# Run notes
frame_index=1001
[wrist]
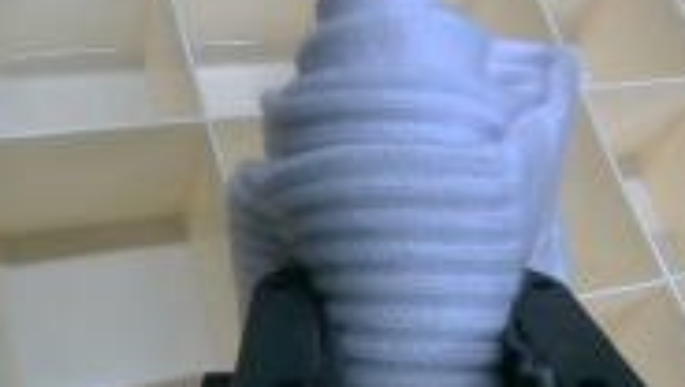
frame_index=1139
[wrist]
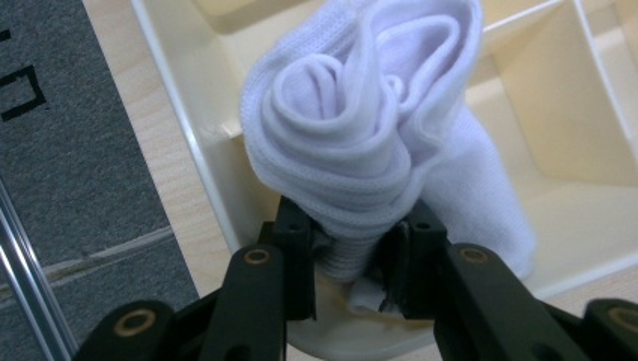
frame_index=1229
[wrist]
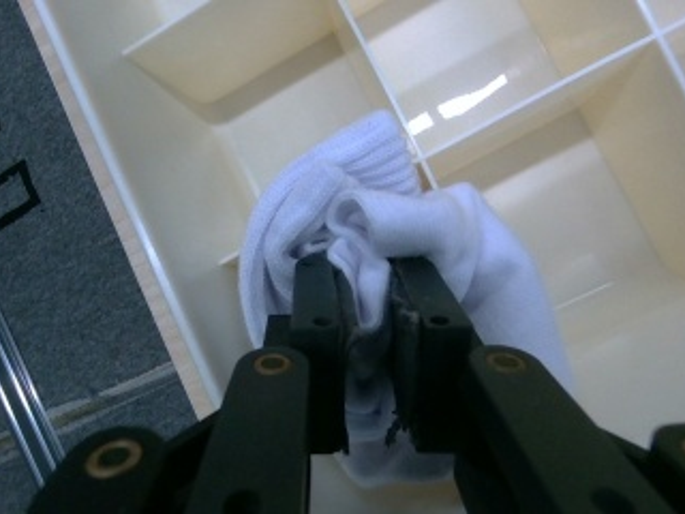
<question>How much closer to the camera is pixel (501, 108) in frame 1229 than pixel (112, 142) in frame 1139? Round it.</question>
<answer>24 in.</answer>
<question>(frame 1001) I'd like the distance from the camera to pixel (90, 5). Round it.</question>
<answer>Roughly 10 in.</answer>
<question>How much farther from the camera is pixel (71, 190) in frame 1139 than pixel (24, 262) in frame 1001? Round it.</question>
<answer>22 in.</answer>
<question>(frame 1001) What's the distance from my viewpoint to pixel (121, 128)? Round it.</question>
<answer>Roughly 8 in.</answer>
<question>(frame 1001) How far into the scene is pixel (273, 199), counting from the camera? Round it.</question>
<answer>Roughly 4 in.</answer>
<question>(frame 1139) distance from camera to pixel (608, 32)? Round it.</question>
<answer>Roughly 6 in.</answer>
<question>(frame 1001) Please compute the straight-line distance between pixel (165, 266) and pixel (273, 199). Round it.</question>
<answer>Roughly 5 in.</answer>
